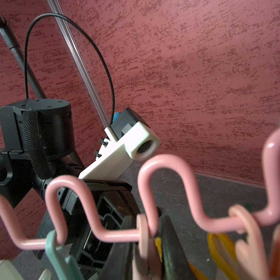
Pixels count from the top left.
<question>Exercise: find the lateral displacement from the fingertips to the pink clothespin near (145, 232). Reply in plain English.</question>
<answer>My estimate is 0.002m to the left.</answer>
